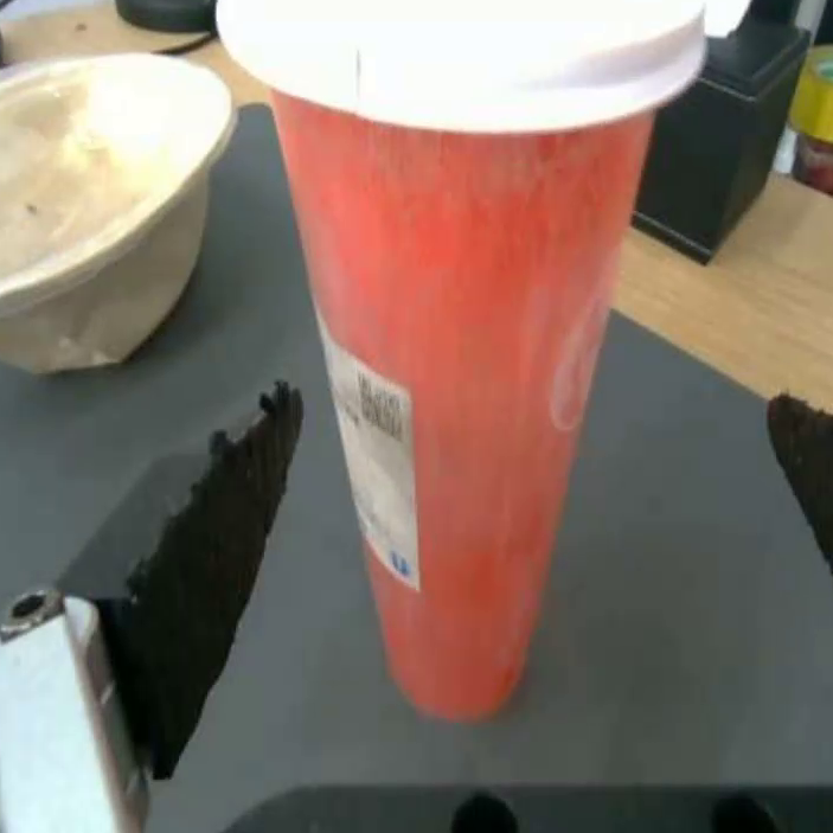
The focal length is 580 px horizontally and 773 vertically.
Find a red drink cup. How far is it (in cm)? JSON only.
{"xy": [469, 399], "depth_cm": 11.4}
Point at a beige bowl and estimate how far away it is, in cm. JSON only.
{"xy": [43, 209], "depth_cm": 32.0}
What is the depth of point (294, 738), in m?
0.202
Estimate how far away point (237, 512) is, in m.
0.099
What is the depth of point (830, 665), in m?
0.229
